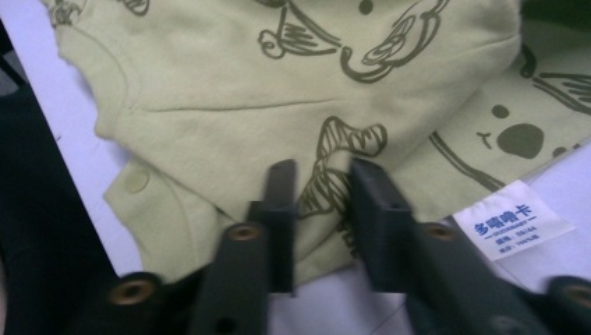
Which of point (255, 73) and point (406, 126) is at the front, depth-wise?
Point (406, 126).
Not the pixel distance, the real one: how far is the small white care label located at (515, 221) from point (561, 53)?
68mm.
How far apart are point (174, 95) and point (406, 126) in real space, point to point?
82mm.
